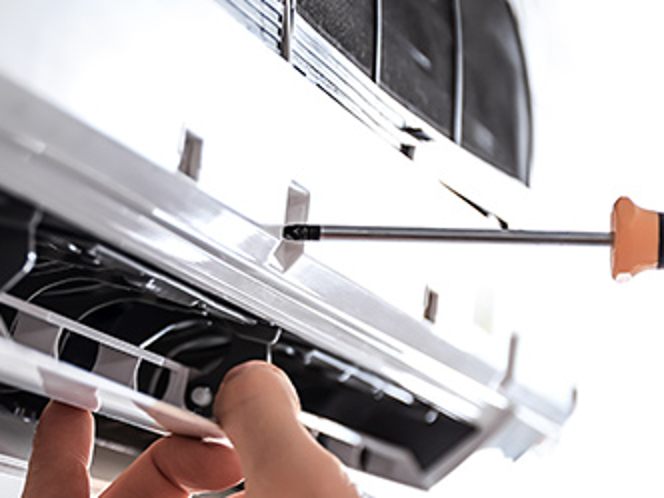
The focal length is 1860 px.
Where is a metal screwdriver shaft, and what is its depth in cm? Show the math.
Position in the image: (445, 235)
Edges: (285, 231), (613, 239)
Size in pixels = sqrt((613 - 285)^2 + (239 - 231)^2) = 328 px
Actual size: about 10.8 cm
Distance from the camera = focal length * actual size / size in pixels = 1860 * 10.8 / 328 = 61.2 cm
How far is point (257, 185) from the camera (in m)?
0.589
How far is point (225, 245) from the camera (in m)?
0.588
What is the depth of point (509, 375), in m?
0.756
